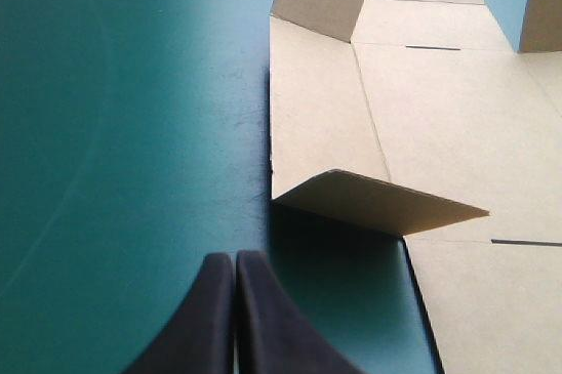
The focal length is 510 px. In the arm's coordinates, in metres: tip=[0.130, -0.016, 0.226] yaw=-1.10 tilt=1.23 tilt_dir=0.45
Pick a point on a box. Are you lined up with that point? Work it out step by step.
Box: pixel (439, 110)
Where the gripper would land if it went straight down: below the picture
Gap right in the picture ≈ 0.205 m
Gap up in the picture ≈ 0.313 m
Picture right, in the arm's axes = (cos(yaw), sin(yaw)) = (cos(-1.10), sin(-1.10)) = (0.454, -0.891)
Picture up, in the arm's axes = (-sin(yaw), cos(yaw)) = (0.891, 0.454)
Move = gap right × picture right + gap up × picture up = 0.205 × (0.454, -0.891) + 0.313 × (0.891, 0.454) = (0.372, -0.041) m
Target = tip + move = (0.130, -0.016) + (0.372, -0.041) = (0.502, -0.057) m
Length of the move = √(0.372² + (-0.041)²) = 0.374 m
Lined up (within 0.02 m)? 0.374 ≥ 0.02, so no
